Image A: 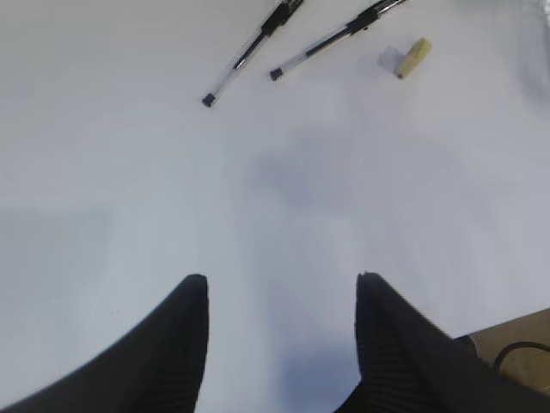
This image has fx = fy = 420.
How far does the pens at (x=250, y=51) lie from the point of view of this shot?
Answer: 14.3 in
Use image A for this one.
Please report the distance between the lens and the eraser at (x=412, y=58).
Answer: 13.9 in
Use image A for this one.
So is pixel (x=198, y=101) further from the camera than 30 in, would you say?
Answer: No
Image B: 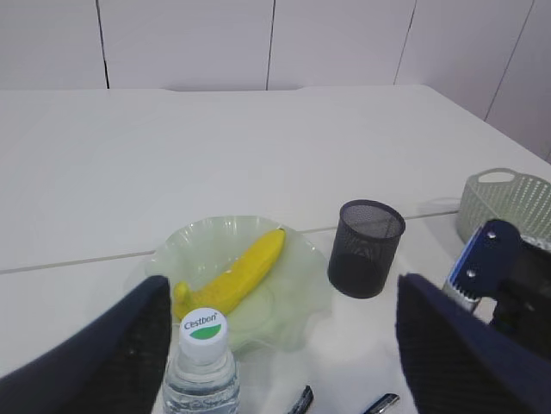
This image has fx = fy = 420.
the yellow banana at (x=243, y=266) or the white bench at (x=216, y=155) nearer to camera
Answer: The yellow banana
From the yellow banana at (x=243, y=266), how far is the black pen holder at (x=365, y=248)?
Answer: 6.0 in
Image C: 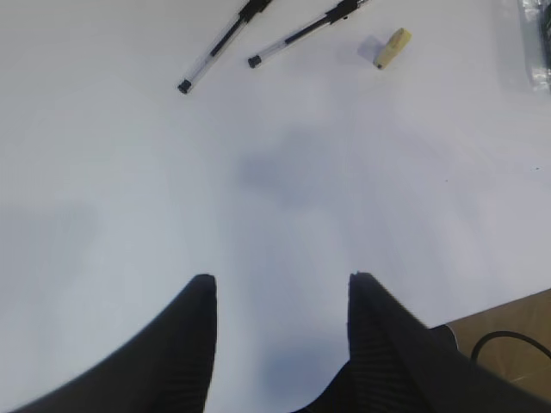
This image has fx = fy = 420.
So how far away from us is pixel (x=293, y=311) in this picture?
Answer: 13.0 in
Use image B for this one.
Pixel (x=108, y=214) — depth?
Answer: 25.5 in
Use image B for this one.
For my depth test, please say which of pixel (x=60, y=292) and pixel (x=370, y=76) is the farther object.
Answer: Pixel (x=370, y=76)
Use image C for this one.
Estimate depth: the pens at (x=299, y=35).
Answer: 14.5 in
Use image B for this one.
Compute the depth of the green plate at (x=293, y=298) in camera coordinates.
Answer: 21.2 in
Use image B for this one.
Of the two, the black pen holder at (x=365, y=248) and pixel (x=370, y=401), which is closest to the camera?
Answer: Pixel (x=370, y=401)
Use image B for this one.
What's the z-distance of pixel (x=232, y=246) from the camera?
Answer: 22.9 in
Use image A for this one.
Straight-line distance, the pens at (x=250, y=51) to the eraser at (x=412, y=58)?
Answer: 5.4 in
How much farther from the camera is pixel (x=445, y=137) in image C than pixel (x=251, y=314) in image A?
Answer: 2.0 in
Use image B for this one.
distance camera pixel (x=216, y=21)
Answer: 40.0 in
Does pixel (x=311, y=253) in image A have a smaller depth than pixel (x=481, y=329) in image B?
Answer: No
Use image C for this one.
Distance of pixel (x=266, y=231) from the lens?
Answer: 13.3 in
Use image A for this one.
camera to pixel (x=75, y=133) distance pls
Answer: 13.2 in
